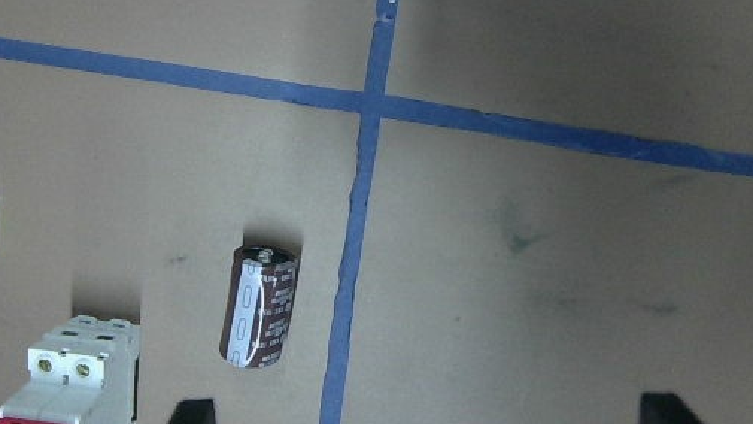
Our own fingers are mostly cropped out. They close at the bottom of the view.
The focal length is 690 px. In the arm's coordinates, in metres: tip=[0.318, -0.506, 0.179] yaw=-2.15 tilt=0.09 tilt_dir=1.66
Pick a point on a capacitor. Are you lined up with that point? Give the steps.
Capacitor: at (260, 308)
Where the gripper would land: (418, 224)
Offset right in the picture ≈ -0.071 m
Offset up in the picture ≈ -0.032 m
Picture right, in the arm's axes = (cos(yaw), sin(yaw)) = (cos(-2.15), sin(-2.15)) = (-0.547, -0.837)
Picture up, in the arm's axes = (-sin(yaw), cos(yaw)) = (0.837, -0.547)
Move = offset right × picture right + offset up × picture up = -0.071 × (-0.547, -0.837) + (-0.032) × (0.837, -0.547) = (0.012, 0.077) m
New position = tip + move = (0.318, -0.506) + (0.012, 0.077) = (0.330, -0.429) m
Length of the move = √(0.012² + 0.077²) = 0.078 m
Lined up (within 0.02 m)? 0.078 ≥ 0.02, so no
